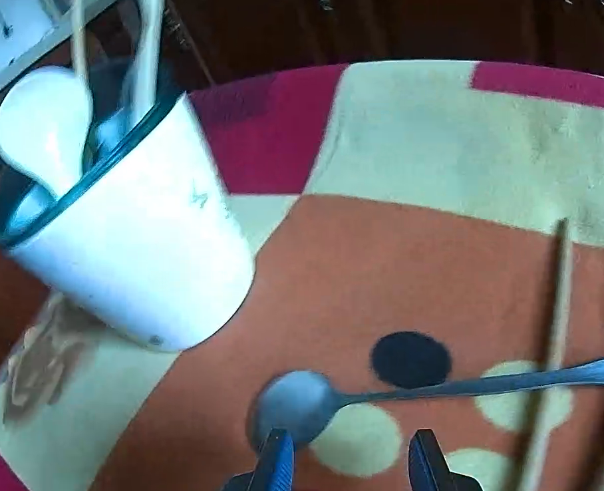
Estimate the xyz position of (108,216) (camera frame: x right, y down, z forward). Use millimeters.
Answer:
(-71, -14, 140)

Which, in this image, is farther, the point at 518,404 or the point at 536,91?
the point at 536,91

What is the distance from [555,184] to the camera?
18.0cm

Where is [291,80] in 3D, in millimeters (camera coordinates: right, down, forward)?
(-11, -127, 298)

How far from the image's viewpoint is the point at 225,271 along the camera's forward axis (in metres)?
0.203

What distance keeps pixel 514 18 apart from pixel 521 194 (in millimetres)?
472

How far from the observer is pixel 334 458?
141 mm

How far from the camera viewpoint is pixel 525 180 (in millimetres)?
189

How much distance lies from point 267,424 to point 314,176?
159mm

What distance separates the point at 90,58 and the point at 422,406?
50.03 inches

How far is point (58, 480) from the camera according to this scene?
0.600ft

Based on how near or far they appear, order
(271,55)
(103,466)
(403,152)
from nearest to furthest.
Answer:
1. (103,466)
2. (403,152)
3. (271,55)

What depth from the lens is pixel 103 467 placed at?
17.8 centimetres

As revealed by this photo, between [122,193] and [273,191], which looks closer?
[122,193]

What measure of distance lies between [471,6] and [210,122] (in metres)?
0.440

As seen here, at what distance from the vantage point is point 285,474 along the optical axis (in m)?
0.095

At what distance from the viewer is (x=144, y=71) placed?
0.458 feet

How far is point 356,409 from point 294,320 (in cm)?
6.0

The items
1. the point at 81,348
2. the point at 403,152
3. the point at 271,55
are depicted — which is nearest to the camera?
the point at 403,152

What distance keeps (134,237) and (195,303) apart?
0.169ft

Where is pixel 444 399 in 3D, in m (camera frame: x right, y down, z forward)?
(0.054, 0.057, 0.141)

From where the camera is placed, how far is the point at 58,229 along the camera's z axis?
0.130 m

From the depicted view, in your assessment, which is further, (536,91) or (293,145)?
(293,145)
